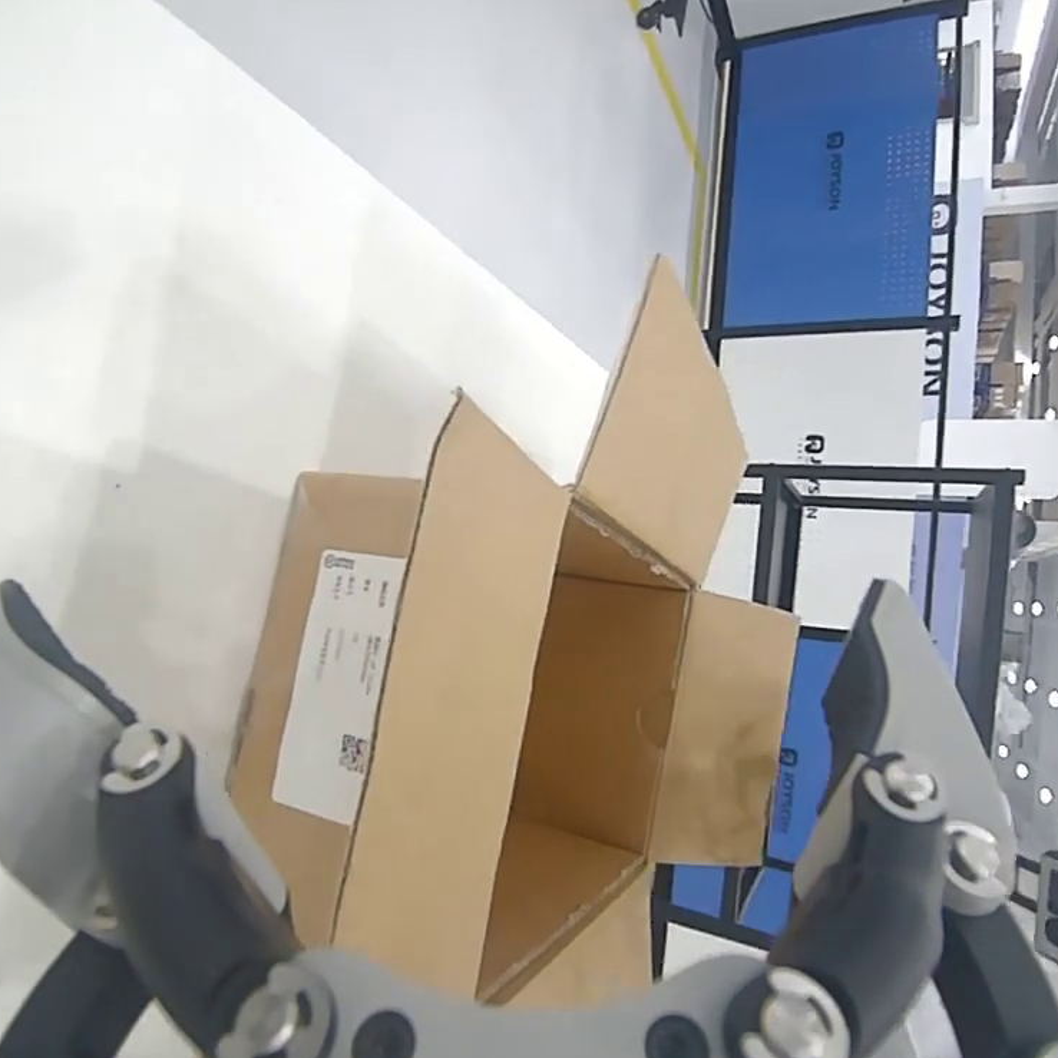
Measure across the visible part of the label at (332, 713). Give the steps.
Actual span ≈ 12.9 cm
Endpoints: (312, 813), (366, 555)
Span in pixels = √((366 − 312)² + (813 − 555)²) = 264 px
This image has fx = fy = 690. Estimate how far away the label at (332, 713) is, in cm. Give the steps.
Distance from the camera = focal length × actual span ÷ span in pixels = 690 × 12.9 ÷ 264 = 33.7 cm
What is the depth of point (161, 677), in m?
0.31
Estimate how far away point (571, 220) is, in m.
2.02
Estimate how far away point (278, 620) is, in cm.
35.8
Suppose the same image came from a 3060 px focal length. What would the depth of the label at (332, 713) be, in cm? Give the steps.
Distance from the camera = focal length × actual span ÷ span in pixels = 3060 × 12.9 ÷ 264 = 149.5 cm
